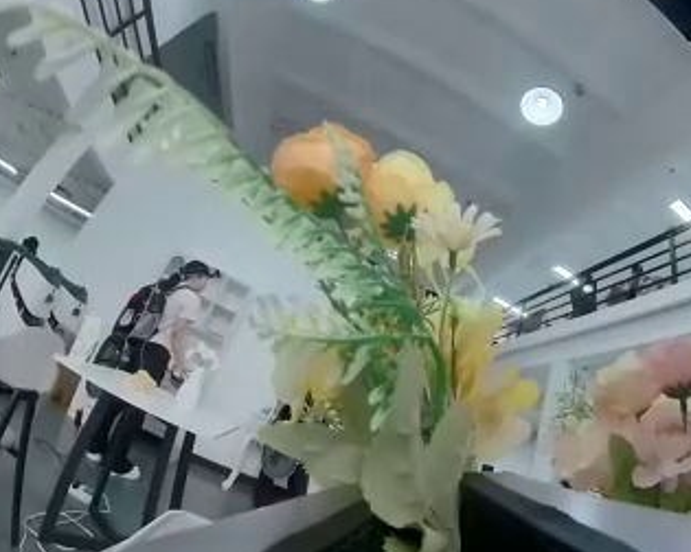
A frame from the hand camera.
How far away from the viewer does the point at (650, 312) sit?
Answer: 214.7 centimetres
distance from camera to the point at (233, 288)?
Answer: 349.1 centimetres
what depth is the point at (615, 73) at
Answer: 317.5 centimetres
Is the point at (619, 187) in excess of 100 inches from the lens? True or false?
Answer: true
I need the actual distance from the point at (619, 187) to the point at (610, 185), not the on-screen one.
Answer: 16.0 centimetres
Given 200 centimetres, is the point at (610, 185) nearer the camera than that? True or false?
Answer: false
